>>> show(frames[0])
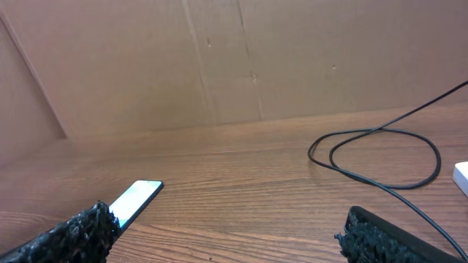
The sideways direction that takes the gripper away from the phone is right.
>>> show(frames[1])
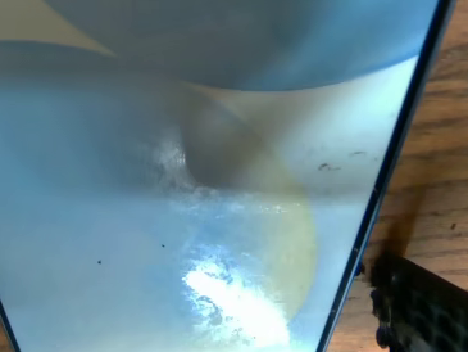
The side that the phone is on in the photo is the left.
